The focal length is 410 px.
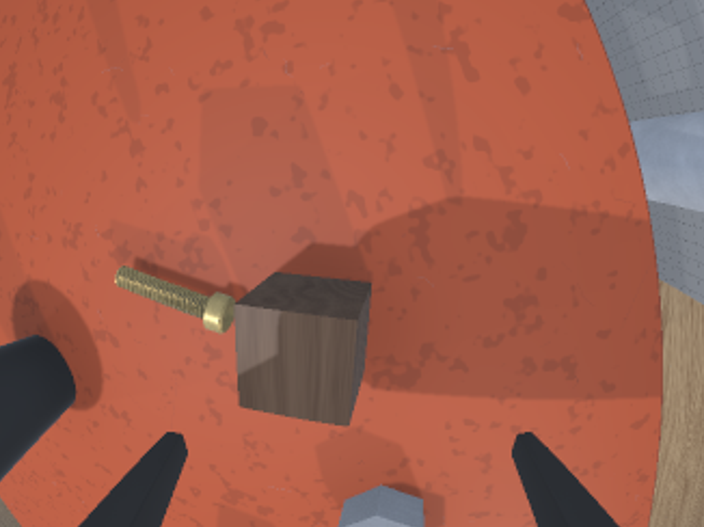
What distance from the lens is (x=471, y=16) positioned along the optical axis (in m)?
0.123

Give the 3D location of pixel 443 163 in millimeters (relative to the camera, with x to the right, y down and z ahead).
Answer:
(32, -35, 137)

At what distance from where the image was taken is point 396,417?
0.540 feet

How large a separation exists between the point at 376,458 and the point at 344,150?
0.436 feet

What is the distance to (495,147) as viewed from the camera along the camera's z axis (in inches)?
5.24

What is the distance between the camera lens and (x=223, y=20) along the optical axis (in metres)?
0.136

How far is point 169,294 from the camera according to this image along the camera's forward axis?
0.154m

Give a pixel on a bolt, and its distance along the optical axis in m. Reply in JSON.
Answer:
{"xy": [180, 299], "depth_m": 0.154}

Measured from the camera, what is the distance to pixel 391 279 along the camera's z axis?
15.0 cm

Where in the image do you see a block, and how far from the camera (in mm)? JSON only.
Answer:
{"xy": [303, 346], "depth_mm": 120}

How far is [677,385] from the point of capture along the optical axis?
960 millimetres

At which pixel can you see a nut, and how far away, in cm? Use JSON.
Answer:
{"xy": [383, 512], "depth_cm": 15.8}

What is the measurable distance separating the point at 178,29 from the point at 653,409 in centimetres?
26.6

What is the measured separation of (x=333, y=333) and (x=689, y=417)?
59.25 inches

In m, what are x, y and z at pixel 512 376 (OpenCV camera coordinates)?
(0.065, 0.046, 0.152)

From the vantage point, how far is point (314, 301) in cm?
12.8

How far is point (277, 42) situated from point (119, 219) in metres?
0.103
